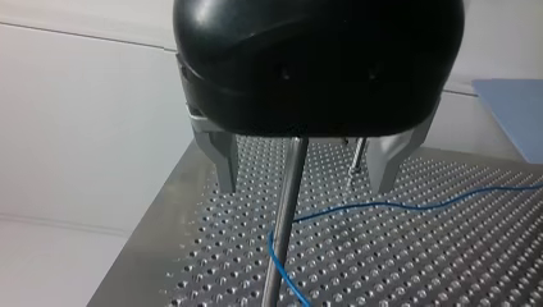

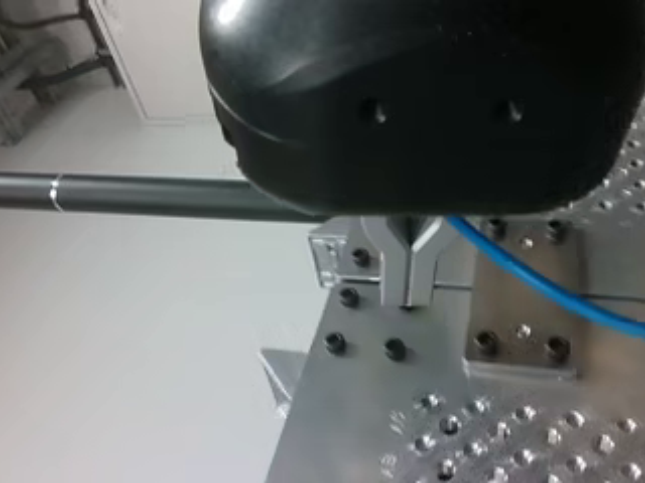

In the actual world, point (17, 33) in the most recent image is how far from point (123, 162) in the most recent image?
approximately 58.7 centimetres

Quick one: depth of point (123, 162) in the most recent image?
approximately 175.0 centimetres

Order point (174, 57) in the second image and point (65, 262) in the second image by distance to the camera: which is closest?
point (65, 262) in the second image

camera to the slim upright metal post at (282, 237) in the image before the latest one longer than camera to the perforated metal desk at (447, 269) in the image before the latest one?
no

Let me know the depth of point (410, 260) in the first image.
approximately 40.0 centimetres

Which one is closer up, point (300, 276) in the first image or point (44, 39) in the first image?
point (300, 276) in the first image

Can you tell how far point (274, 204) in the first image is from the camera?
approximately 46.2 centimetres

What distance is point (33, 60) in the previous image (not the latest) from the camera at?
approximately 115.1 centimetres

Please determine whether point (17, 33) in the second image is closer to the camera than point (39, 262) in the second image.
no

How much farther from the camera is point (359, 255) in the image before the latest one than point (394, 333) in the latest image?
9.9 centimetres

